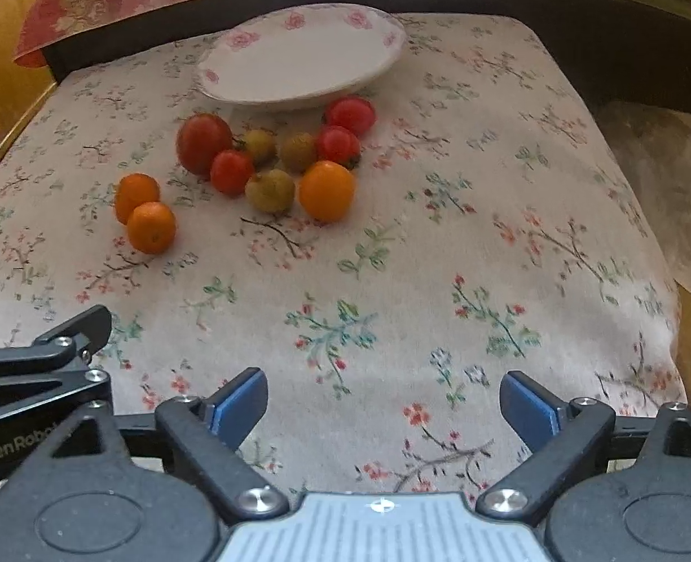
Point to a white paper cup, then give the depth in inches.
I can't spot any white paper cup.

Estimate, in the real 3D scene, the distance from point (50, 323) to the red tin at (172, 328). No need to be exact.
I don't see any red tin in this image.

Camera-to-cloth-covered worktop at (435, 281) range? No need to be exact.
Relative to the camera, the cloth-covered worktop at (435, 281) sits at a depth of 9 inches.

